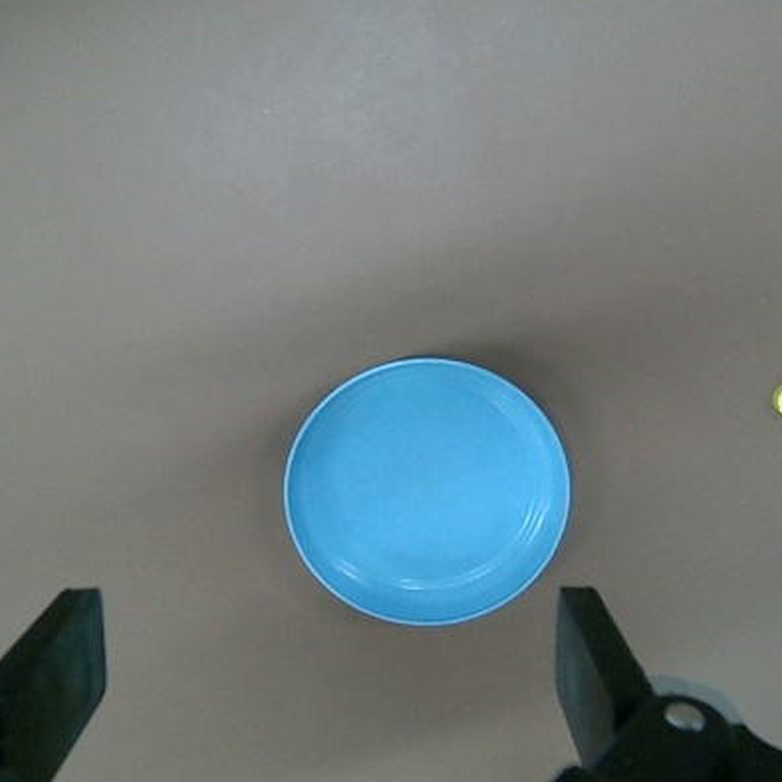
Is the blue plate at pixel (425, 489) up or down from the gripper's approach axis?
Down

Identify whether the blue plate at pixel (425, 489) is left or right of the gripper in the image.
Right

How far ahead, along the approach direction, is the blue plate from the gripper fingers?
14.8 inches

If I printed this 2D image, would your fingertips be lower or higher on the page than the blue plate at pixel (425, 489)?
Lower

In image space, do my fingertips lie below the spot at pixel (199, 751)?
No

